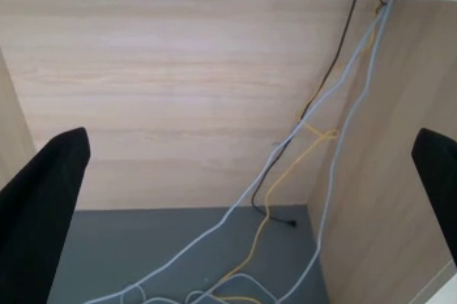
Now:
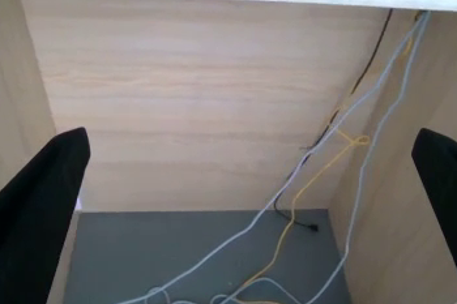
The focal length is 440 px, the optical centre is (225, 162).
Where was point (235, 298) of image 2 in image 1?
[211, 294]
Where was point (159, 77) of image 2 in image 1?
[128, 74]
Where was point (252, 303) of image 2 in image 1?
[227, 299]
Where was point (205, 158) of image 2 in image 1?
[179, 155]
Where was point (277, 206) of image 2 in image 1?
[254, 203]
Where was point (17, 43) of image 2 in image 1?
out of view
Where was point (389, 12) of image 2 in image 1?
[353, 3]
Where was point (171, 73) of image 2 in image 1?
[139, 69]
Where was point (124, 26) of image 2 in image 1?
[89, 23]
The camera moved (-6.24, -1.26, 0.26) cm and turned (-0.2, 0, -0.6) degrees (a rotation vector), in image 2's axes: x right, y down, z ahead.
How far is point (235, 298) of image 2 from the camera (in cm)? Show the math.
Match in image 1: (211, 294)
Lens distortion: small
Corrected for the turn = (211, 294) rotated by (0.2, 0, 0.6) degrees = (210, 292)
Shift in x = 210 - 235 = -25 px
Pixels from centre = 210 - 225 = -15 px
Depth = (focal length · move right - pixels from centre · move ahead) / shift = (440 · (-6.24) - (-15) · 0.26) / (-25) = (-2745.6 - (-3.9)) / (-25) = -2741.7 / (-25) = 109.7 cm
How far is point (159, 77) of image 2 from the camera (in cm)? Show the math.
Match in image 1: (128, 74)
Lens distortion: small
Corrected for the turn = (128, 74) rotated by (0.2, 0, 0.6) degrees = (129, 71)
Shift in x = 129 - 159 = -30 px
Pixels from centre = 129 - 225 = -96 px
Depth = (focal length · move right - pixels from centre · move ahead) / shift = (440 · (-6.24) - (-96) · 0.26) / (-30) = (-2745.6 - (-24.96)) / (-30) = -2720.64 / (-30) = 90.7 cm
